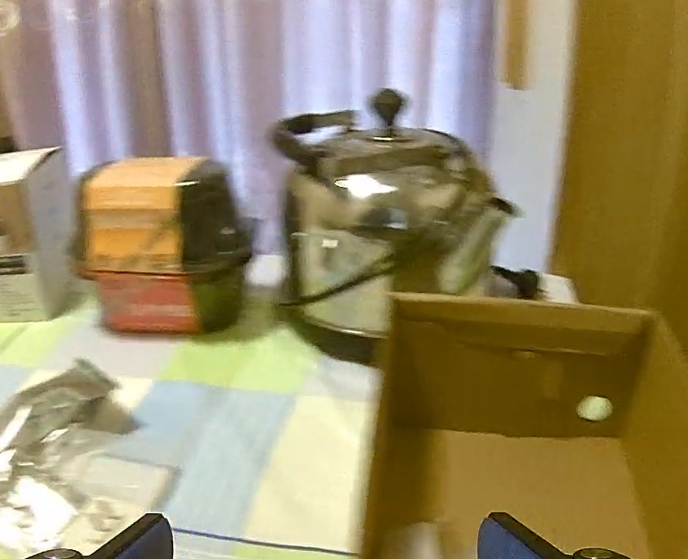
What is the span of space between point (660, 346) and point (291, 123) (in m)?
0.398

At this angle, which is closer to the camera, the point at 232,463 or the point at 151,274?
the point at 232,463

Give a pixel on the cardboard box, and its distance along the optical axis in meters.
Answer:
[517, 454], 0.480 meters

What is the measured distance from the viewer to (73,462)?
473 mm

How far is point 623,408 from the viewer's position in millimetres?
475

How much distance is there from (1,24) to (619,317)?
5.946 feet

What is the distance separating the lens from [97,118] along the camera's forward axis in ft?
5.187

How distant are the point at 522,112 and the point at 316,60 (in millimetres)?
709

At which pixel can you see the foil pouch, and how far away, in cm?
[26,439], 43.7 cm

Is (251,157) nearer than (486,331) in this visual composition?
No

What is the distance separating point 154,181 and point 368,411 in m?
0.300

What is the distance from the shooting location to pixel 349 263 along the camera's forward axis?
1.862 ft

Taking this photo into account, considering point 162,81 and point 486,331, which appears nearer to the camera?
point 486,331

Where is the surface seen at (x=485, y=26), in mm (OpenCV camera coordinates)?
(346, -634, 1395)

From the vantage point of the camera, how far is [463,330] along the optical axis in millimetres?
459

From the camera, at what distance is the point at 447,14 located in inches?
55.05

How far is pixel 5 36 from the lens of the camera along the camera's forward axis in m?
1.517

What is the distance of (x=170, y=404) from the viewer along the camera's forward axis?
0.544m

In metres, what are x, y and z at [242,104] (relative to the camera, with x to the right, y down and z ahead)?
(-0.265, -0.475, 1.584)

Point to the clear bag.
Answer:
[99, 496]
